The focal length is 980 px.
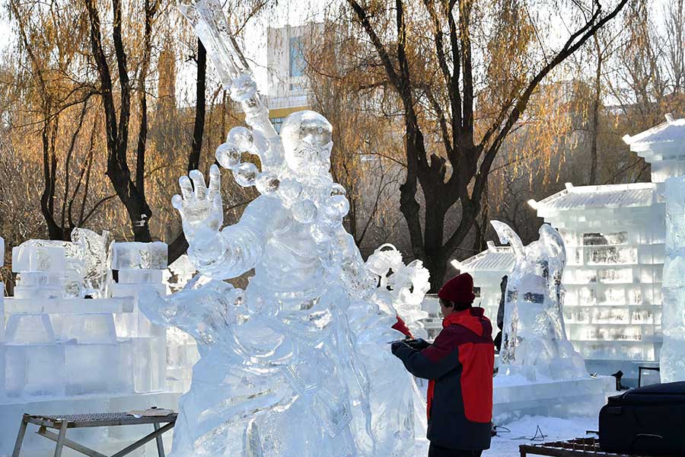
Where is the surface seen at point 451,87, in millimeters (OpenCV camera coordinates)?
(1611, -2072, 14516)

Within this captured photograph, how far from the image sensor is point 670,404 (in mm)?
4727

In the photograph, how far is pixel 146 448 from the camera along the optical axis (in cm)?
680

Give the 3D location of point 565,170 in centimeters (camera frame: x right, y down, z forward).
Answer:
(602, -155, 2653)

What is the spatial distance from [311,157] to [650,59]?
1841cm

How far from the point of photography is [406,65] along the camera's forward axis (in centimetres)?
1433

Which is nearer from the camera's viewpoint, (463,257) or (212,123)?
(212,123)

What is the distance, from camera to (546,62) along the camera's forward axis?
14812 mm

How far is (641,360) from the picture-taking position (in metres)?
13.9

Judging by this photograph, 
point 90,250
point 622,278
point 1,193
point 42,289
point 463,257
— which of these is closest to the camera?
point 42,289

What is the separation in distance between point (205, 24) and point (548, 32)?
1159 cm

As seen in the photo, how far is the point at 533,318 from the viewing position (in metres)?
9.91

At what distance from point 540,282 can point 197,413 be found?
6.91 m

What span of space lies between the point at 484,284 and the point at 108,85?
23.0 ft

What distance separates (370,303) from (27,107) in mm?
12762

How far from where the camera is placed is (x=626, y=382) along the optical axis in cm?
1383

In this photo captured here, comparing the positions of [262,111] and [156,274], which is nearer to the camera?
[262,111]

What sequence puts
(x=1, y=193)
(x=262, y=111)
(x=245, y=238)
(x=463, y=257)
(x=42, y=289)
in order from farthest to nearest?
(x=463, y=257), (x=1, y=193), (x=42, y=289), (x=262, y=111), (x=245, y=238)

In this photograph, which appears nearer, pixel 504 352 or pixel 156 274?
pixel 156 274

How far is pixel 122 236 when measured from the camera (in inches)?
948

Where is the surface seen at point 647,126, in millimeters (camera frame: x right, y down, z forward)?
(6651, -2217, 21469)

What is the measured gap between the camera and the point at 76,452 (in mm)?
6414

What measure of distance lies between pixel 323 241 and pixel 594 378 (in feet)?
23.1
